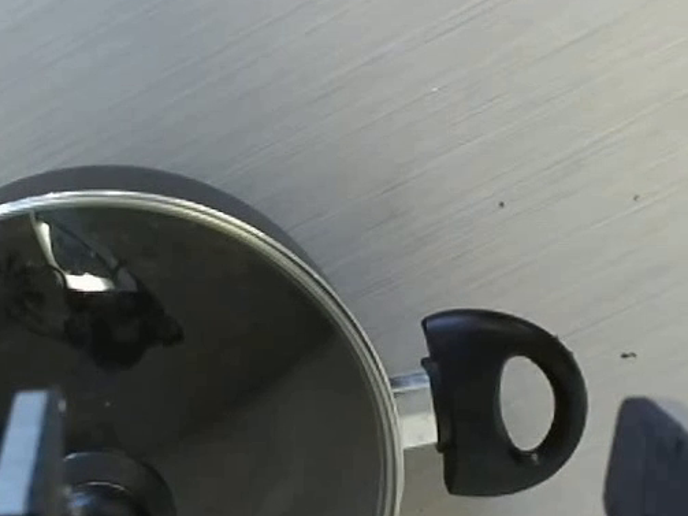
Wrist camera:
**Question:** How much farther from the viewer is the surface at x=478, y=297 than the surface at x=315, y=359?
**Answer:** 11.1 centimetres

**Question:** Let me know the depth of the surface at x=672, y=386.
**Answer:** 55.7 centimetres

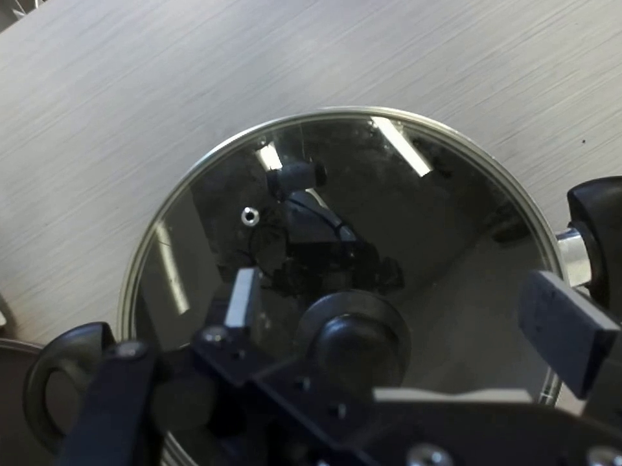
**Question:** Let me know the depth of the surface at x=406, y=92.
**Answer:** 35.7 centimetres

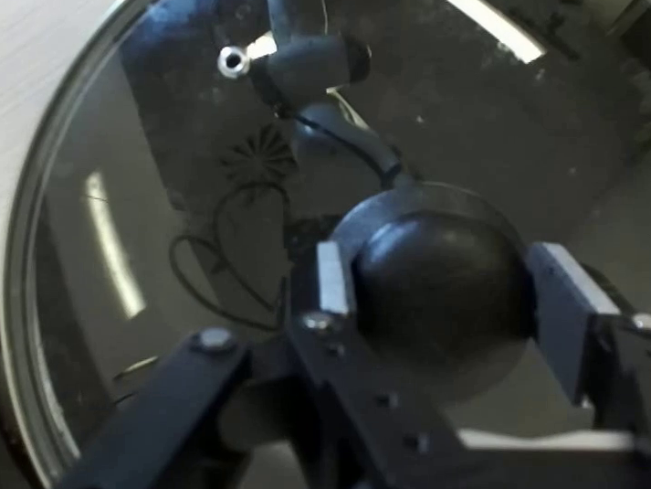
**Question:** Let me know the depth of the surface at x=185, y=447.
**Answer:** 9.5 centimetres

